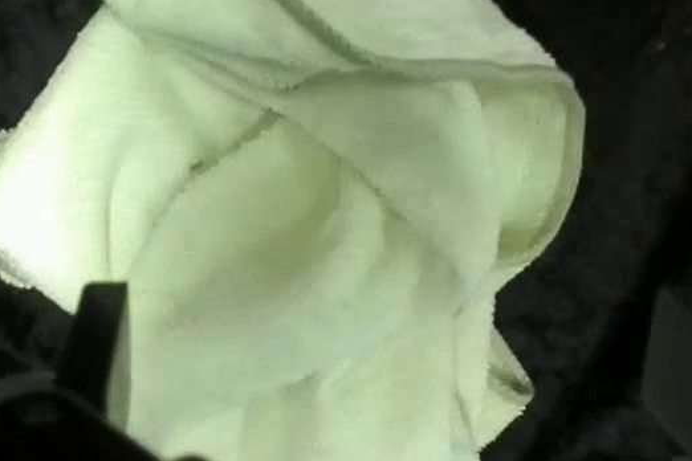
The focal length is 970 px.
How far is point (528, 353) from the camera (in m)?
0.33
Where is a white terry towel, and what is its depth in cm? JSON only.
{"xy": [285, 155], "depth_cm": 26.9}
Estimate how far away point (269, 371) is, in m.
0.27
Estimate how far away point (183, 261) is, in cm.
27.1
